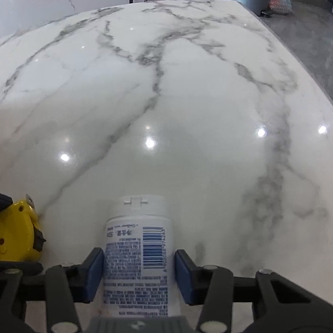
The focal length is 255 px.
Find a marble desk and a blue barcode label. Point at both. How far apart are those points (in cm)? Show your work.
Marble desk: at (212, 110), depth ≈ 23.3 cm
Blue barcode label: at (153, 247), depth ≈ 13.2 cm
Difference in the image plane ≈ 12.8 cm
Depth difference = 23.3 − 13.2 = 10.1 cm
Total distance = √(difference in the image plane² + depth difference²) = √(12.8² + 10.1²) = 16.3 cm
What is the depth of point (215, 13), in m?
0.35
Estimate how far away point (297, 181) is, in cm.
18.7
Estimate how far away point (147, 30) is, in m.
0.33
